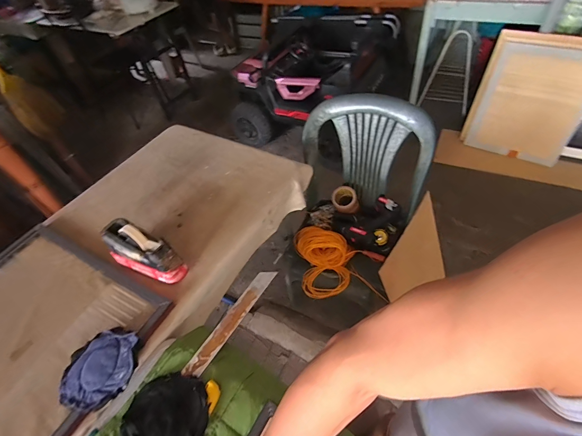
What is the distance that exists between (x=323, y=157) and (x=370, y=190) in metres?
0.903

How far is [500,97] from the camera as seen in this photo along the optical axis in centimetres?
189.9

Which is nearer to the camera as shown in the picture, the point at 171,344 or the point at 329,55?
the point at 171,344

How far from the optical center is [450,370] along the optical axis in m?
0.204

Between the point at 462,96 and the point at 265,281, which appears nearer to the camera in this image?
the point at 265,281

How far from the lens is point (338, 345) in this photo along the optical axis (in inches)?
12.06

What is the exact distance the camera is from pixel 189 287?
2.496 ft

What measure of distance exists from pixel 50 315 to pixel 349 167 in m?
1.054

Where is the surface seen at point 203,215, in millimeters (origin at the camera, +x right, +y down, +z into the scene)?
(-259, -9, 914)

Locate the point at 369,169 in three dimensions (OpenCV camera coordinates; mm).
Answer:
(308, -192, 1201)

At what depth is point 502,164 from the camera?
1.902 metres

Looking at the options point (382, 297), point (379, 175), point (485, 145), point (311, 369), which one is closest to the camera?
point (311, 369)

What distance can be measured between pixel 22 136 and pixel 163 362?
5.731 feet

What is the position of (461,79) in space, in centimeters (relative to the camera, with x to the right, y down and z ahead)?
(122.0, -99.6, 220.0)

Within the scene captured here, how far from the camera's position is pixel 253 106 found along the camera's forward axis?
2.102 meters

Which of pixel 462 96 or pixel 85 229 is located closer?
pixel 85 229

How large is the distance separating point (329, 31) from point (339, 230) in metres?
1.604

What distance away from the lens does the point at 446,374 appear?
207 mm

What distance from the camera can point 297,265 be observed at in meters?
1.192

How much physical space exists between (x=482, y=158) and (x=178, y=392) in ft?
6.959

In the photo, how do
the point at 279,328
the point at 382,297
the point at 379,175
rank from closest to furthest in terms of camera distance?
the point at 382,297, the point at 379,175, the point at 279,328

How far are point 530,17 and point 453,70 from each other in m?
0.546

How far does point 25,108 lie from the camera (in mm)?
1667
